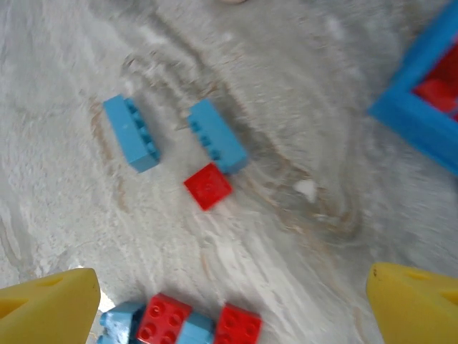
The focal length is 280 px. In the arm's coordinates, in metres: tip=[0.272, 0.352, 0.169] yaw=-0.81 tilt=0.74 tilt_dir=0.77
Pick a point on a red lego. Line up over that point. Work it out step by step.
Red lego: pixel (166, 314)
Going straight down, the gripper lands at: (236, 266)
Gap right in the image: about -0.054 m
Gap up in the image: about -0.034 m
Image right, in the arm's axes = (cos(yaw), sin(yaw)) = (cos(-0.81), sin(-0.81)) = (0.689, -0.724)
Image up, in the arm's axes = (-sin(yaw), cos(yaw)) = (0.724, 0.689)
Move = gap right * image right + gap up * image up = -0.054 * (0.689, -0.724) + (-0.034) * (0.724, 0.689) = (-0.062, 0.016) m
Goal = tip + move = (0.272, 0.352) + (-0.062, 0.016) = (0.210, 0.368) m
Distance to move = sqrt((-0.062)^2 + 0.016^2) = 0.064 m
Lined up before moving (within 0.02 m)? 0.064 >= 0.02, so no
